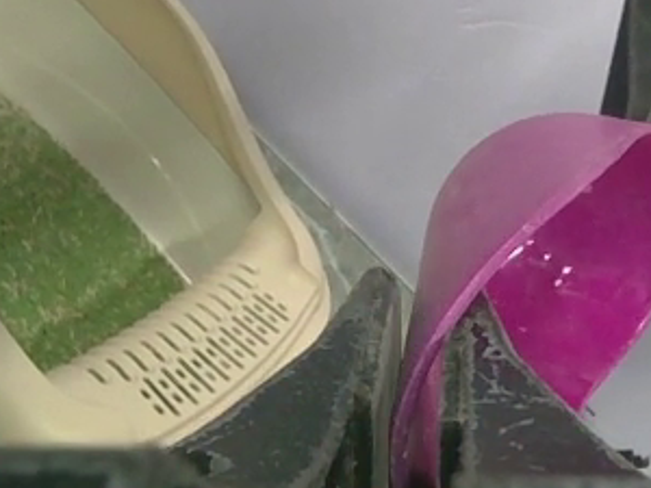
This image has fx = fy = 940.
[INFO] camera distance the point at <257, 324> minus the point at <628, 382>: -0.322 meters
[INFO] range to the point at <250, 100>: 0.883 meters
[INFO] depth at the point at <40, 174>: 0.634 meters
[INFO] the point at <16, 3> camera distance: 0.642 meters
